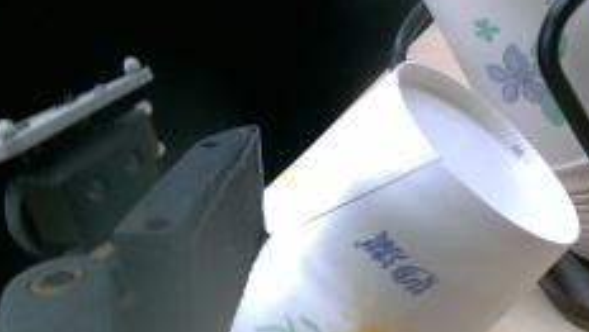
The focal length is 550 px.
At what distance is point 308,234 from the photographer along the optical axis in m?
0.121

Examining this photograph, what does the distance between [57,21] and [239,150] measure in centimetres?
114.2

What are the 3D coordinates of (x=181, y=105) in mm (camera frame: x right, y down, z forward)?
(-235, -133, 1232)

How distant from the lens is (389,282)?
115mm

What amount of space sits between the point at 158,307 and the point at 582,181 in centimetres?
16.0

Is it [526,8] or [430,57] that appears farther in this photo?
[430,57]

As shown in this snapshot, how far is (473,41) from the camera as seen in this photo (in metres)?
0.173

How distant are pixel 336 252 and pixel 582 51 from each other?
0.107 metres

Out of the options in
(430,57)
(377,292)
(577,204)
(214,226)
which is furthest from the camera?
(430,57)

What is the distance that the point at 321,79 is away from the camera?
4.230ft

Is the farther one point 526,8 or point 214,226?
point 526,8

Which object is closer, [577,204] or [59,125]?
[577,204]

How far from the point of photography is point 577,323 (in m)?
0.215

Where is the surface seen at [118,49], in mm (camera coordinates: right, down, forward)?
(-346, -236, 1161)

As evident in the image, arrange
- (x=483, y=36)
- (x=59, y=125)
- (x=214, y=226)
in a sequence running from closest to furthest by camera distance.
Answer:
(x=214, y=226) → (x=483, y=36) → (x=59, y=125)

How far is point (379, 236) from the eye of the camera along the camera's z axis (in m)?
0.113

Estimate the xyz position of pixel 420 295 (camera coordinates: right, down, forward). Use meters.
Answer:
(0.027, 0.027, 0.115)

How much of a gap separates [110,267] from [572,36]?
149 millimetres

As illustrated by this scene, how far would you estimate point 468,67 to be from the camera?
0.186 metres

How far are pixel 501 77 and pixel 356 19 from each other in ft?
3.735

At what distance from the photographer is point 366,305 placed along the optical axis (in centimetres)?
11.8

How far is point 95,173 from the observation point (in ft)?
0.703

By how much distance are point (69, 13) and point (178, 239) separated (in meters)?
1.164
